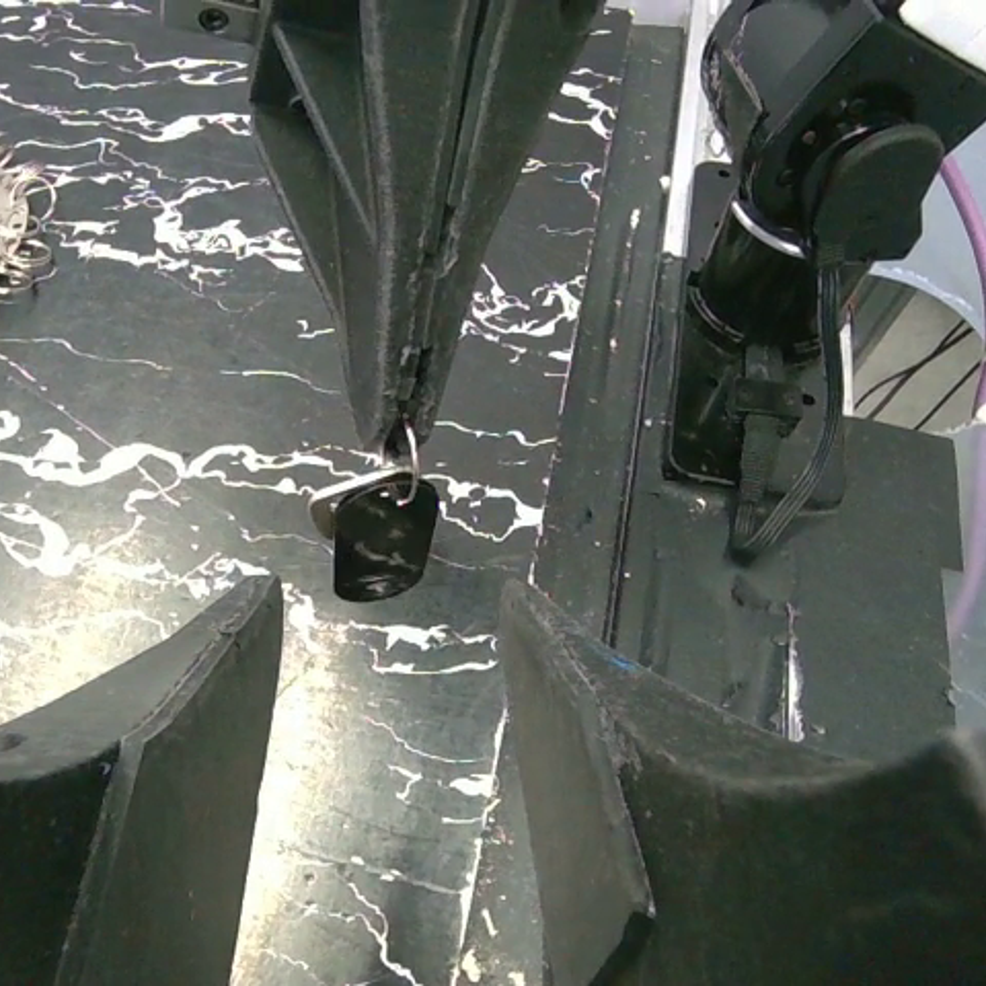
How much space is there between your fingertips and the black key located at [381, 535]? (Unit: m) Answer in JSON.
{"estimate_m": 0.016}
